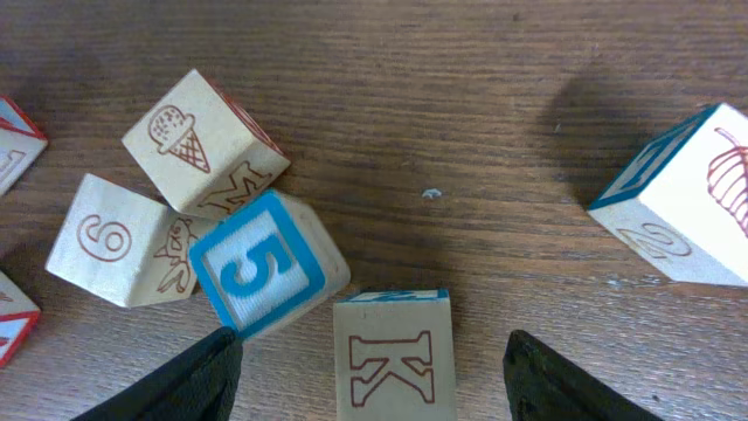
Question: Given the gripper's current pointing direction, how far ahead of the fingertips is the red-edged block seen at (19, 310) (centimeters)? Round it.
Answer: 3 centimeters

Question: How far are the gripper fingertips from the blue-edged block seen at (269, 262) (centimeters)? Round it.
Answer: 3 centimeters

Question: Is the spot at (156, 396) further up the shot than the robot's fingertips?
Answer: no

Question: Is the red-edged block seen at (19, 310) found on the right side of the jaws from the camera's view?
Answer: no

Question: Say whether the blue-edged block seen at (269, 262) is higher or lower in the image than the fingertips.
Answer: higher

